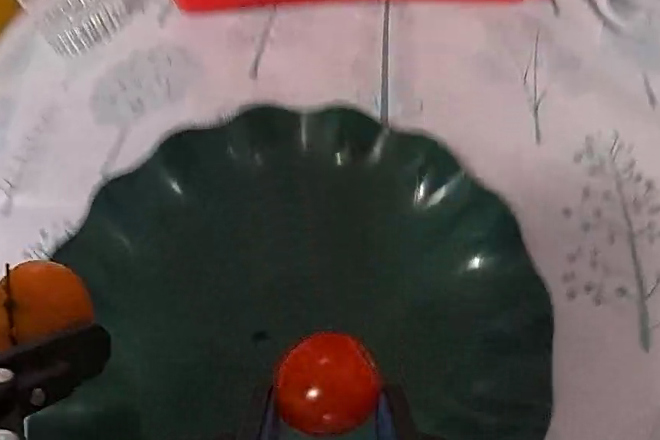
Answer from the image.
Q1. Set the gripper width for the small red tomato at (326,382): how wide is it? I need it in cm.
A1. 2.7 cm

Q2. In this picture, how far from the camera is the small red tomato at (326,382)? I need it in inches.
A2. 4.3 in

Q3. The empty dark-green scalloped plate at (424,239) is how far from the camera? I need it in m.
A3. 0.210 m

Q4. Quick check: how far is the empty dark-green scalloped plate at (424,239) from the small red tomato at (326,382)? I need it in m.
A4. 0.117 m

